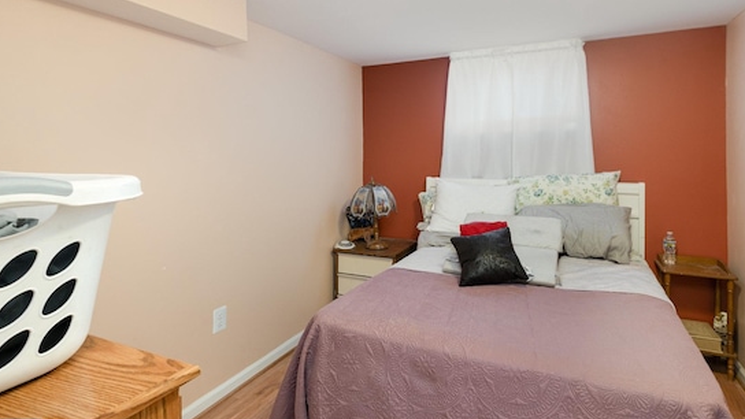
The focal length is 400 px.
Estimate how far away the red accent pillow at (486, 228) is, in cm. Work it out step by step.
Edges: (459, 230), (507, 223)
True size ≈ 30.3 cm
Size in the image = √((507 − 459)² + (230 − 223)²) = 49 px
Distance from the camera = focal length × true size ÷ size in the image = 400 × 30.3 ÷ 49 = 247.3 cm
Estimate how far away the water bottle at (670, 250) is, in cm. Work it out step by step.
Edges: (669, 230), (669, 265)
True size ≈ 22.7 cm
Size in the image = 265 − 230 = 35 px
Distance from the camera = focal length × true size ÷ size in the image = 400 × 22.7 ÷ 35 = 259.4 cm
